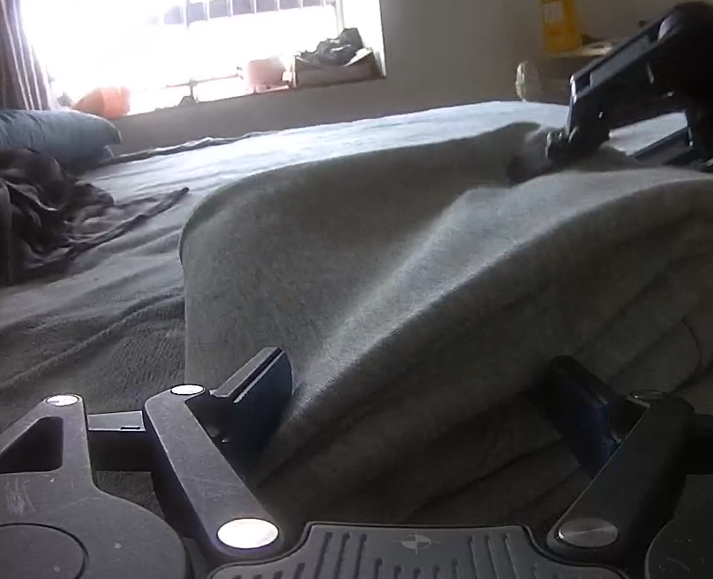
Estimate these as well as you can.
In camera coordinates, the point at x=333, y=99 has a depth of 223.3 centimeters.
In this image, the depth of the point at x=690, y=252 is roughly 14.3 centimeters.
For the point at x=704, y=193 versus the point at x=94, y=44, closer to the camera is the point at x=704, y=193.
